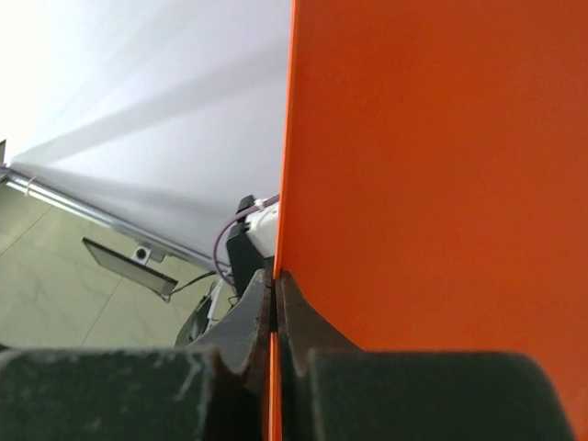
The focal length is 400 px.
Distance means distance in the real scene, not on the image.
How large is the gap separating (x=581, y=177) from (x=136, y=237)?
981mm

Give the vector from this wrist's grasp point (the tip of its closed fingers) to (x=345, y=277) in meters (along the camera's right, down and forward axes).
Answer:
(0.028, 0.004, 0.014)

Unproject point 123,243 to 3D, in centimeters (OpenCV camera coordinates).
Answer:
(-47.9, 6.3, 109.4)

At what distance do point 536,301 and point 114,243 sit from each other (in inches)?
43.44

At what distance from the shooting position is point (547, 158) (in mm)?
159

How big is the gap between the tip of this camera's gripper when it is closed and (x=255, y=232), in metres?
0.33

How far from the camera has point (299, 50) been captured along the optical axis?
13.4 centimetres

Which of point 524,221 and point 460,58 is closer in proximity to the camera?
point 460,58

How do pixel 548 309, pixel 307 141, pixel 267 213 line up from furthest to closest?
pixel 267 213 > pixel 548 309 > pixel 307 141

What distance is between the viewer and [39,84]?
796 millimetres

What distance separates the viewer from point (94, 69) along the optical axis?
0.76 m

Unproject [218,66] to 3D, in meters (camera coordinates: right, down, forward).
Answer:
(-0.141, -0.284, 0.728)

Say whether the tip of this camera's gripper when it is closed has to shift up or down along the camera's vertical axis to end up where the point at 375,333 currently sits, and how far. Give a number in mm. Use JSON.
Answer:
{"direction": "down", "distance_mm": 31}

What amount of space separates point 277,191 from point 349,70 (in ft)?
2.42

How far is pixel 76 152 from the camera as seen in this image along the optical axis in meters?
0.88

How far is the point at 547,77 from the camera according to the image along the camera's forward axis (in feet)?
0.49

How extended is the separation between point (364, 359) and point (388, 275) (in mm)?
137

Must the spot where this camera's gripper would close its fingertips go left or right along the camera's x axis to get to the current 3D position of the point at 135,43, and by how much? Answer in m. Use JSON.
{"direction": "left", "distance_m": 0.287}

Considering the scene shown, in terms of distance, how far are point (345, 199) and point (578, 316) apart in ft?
0.44

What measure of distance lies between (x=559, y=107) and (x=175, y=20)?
69.0 cm

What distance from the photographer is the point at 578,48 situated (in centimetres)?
14.9

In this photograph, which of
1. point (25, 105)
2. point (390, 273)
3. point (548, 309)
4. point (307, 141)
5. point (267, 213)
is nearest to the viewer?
point (307, 141)

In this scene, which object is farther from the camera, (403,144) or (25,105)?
(25,105)

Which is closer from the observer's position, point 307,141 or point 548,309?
point 307,141

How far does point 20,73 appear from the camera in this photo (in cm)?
78.8

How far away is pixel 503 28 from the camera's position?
14.2 cm

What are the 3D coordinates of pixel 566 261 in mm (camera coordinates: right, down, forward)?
(121, 18, 179)
